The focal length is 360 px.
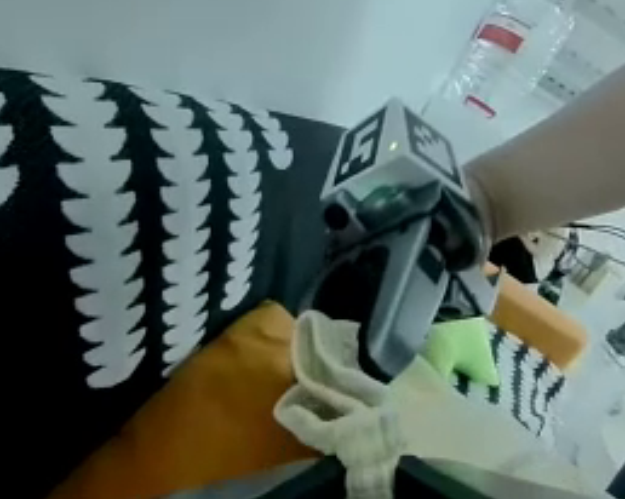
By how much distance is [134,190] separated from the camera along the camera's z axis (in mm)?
207

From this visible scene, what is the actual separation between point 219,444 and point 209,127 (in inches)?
8.70

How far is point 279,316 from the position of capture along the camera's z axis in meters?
0.364

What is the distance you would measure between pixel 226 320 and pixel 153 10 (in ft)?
0.837

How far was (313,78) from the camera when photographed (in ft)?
1.466

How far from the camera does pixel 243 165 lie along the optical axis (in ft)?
0.982

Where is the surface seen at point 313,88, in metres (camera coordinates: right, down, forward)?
(-0.002, -0.211, 0.464)

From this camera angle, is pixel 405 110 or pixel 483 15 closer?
pixel 405 110

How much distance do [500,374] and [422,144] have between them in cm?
61.1

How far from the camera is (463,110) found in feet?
3.375

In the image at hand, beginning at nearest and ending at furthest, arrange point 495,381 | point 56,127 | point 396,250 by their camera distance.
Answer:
point 56,127 → point 396,250 → point 495,381

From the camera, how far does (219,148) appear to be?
0.896ft

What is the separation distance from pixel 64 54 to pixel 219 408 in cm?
24.4

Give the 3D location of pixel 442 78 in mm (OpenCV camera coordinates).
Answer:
(389, -539, 1043)

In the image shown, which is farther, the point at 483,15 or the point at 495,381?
the point at 483,15

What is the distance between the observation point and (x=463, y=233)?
0.724 feet

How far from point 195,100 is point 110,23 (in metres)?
0.086

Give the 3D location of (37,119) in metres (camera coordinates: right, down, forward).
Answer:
(-0.131, -0.062, 0.153)

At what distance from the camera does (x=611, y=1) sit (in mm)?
2441

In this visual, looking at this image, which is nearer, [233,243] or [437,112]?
[233,243]

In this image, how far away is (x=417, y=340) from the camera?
18.3 cm

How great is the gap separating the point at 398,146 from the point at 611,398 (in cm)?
164.5

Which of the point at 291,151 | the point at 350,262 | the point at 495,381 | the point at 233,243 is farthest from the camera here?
the point at 495,381
